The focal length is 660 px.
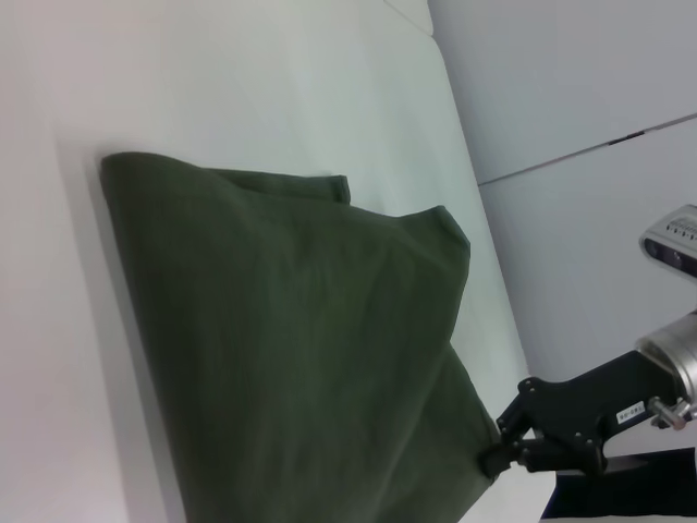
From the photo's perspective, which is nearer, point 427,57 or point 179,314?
point 179,314

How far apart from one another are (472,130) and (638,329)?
326mm

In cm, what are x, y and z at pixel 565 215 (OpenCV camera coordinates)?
(28.2, -6.4, 84.0)

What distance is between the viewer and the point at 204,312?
0.30 metres

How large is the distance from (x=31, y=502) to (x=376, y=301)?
272 mm

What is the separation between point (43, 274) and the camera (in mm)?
255

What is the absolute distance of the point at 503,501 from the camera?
640 millimetres

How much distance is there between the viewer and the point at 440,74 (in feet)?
2.76

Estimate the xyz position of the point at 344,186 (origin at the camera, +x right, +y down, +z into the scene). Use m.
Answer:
(0.003, -0.057, 0.480)

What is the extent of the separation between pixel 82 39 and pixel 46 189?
3.27 inches

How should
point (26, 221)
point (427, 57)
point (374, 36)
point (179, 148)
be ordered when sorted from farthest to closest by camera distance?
1. point (427, 57)
2. point (374, 36)
3. point (179, 148)
4. point (26, 221)

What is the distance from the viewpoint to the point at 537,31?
0.83 m

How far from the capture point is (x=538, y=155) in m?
0.85

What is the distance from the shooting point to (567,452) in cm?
46.6

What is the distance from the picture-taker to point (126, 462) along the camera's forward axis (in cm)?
26.6

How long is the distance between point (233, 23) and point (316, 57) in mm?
109

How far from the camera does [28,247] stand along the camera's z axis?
252mm

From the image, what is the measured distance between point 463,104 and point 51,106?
26.85 inches

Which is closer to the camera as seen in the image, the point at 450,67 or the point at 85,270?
the point at 85,270

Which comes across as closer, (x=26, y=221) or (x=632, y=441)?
(x=26, y=221)

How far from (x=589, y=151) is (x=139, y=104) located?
2.085 feet

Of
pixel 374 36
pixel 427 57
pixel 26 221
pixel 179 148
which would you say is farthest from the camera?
pixel 427 57

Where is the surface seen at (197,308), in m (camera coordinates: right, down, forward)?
(-0.064, 0.019, 0.296)
